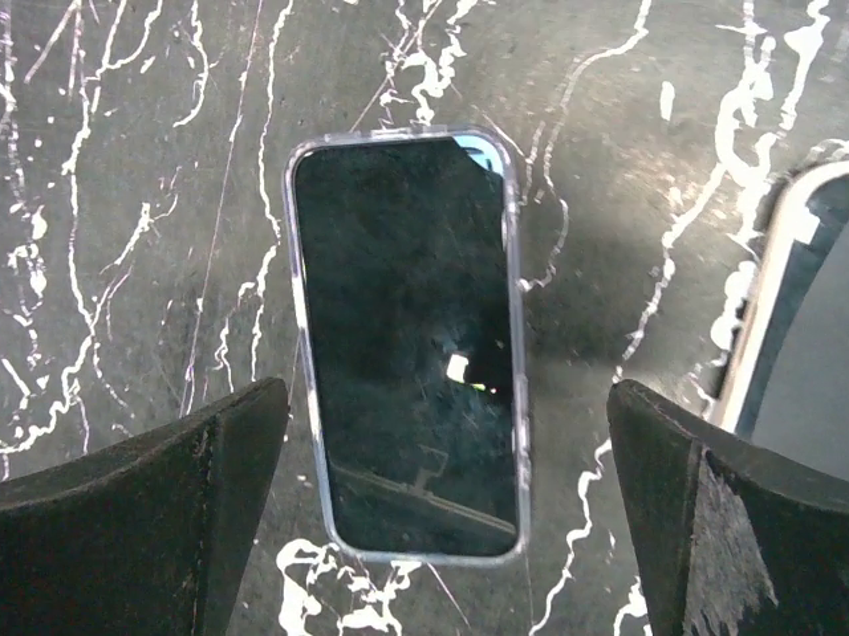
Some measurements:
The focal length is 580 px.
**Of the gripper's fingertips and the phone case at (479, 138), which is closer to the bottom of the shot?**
The gripper's fingertips.

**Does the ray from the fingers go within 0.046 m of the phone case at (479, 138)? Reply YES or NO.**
YES.

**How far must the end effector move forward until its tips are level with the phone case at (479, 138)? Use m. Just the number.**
0.076

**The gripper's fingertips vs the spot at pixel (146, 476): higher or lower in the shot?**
Higher.

